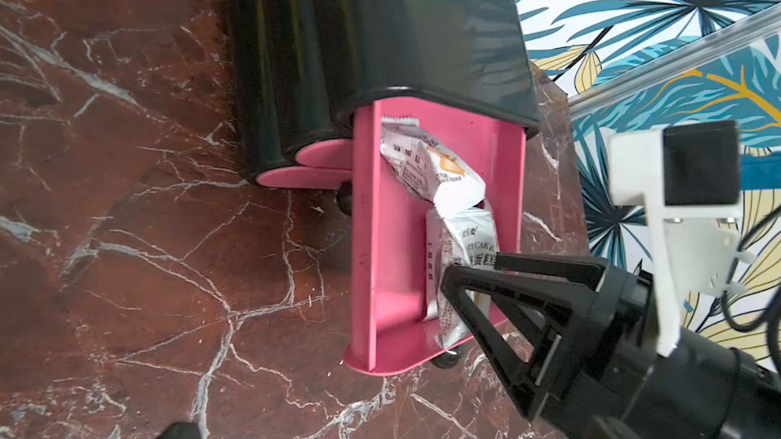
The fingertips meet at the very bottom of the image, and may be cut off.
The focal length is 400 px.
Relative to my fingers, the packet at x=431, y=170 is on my right.
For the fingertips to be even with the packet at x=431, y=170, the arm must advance 166 millimetres.
